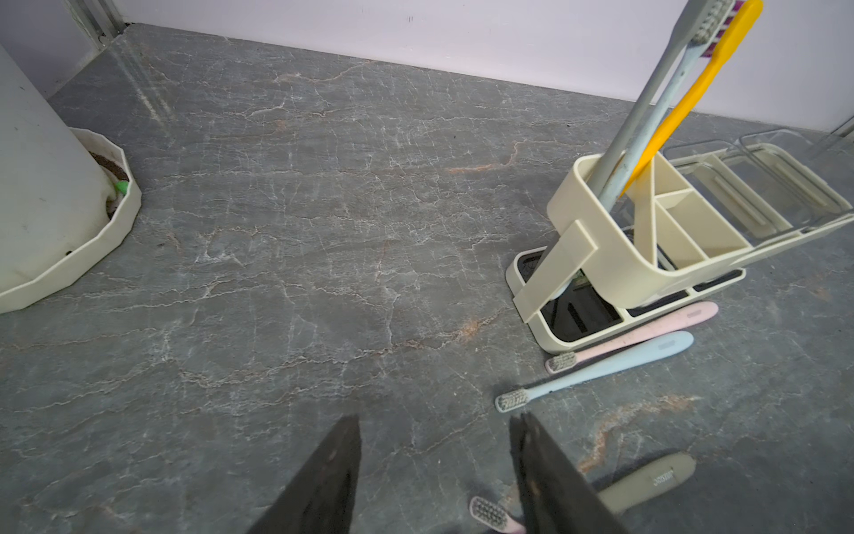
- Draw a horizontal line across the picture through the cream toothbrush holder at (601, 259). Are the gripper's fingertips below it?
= yes
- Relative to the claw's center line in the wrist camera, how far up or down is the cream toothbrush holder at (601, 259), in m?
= up by 0.016
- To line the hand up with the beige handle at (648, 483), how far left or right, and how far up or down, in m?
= right by 0.141, then down by 0.119
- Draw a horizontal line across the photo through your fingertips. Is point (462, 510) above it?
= no
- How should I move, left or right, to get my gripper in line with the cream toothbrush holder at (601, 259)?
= right
